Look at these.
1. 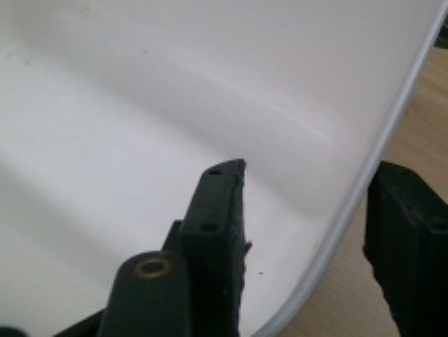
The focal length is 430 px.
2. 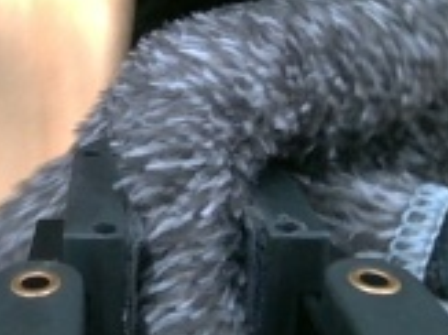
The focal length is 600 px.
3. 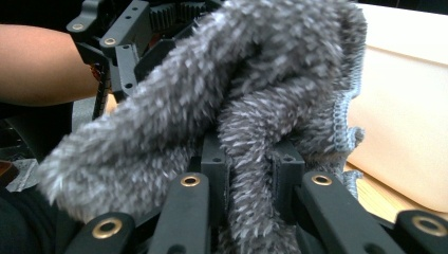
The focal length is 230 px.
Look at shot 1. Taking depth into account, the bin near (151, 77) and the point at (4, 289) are 151 mm apart.
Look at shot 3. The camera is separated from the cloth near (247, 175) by 78 mm.
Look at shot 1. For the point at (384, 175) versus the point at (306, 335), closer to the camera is the point at (384, 175).
